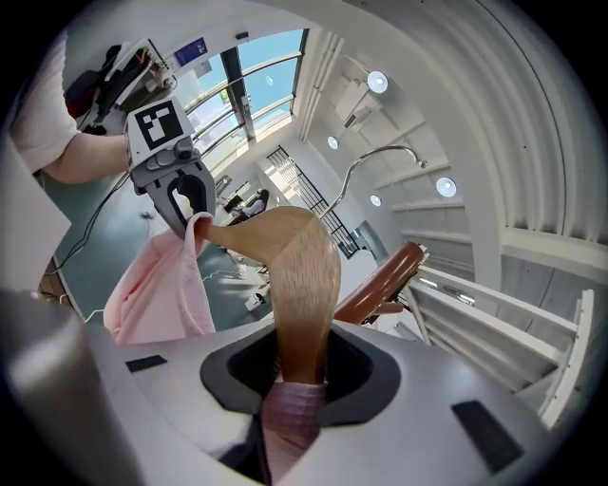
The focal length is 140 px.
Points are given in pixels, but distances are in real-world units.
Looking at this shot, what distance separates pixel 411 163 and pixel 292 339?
199.28 inches

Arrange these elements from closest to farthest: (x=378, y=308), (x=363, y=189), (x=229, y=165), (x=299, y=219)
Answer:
(x=299, y=219)
(x=378, y=308)
(x=229, y=165)
(x=363, y=189)

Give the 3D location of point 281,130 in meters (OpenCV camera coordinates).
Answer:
(-0.812, -4.305, 4.368)

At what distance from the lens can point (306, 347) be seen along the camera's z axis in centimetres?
8.2

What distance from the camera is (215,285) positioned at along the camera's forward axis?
2.197 metres

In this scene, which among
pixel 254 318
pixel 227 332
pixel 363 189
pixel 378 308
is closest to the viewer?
pixel 227 332

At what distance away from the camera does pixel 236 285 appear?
2643mm

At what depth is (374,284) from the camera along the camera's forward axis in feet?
0.483

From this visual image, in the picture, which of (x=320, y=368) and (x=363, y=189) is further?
(x=363, y=189)

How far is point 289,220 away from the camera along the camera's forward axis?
9.9 cm

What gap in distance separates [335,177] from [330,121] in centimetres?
219.8

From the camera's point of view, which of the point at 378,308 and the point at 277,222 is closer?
the point at 277,222

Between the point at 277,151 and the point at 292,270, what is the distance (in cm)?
637.5

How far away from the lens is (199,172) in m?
0.177

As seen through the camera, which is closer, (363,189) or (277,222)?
(277,222)

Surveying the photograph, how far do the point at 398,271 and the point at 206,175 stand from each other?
0.299 meters

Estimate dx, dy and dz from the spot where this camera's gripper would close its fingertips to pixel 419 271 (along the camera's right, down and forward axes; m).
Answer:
(0.434, 0.031, 0.340)

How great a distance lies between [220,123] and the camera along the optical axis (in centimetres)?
272.9

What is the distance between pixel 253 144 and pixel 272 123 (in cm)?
96.6

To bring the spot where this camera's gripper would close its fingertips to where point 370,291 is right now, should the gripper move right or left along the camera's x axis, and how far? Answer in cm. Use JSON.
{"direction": "right", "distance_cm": 7.9}

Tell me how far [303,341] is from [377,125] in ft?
16.283

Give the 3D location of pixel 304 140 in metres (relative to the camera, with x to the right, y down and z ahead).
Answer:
(0.022, -4.375, 5.070)

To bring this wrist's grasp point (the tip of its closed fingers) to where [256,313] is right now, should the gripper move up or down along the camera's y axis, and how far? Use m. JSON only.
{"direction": "down", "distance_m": 1.145}

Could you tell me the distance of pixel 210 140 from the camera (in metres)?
2.937

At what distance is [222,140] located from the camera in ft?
10.657

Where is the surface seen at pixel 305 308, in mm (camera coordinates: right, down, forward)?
(1, 37, 83)

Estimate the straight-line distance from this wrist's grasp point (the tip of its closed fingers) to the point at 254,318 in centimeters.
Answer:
264.1
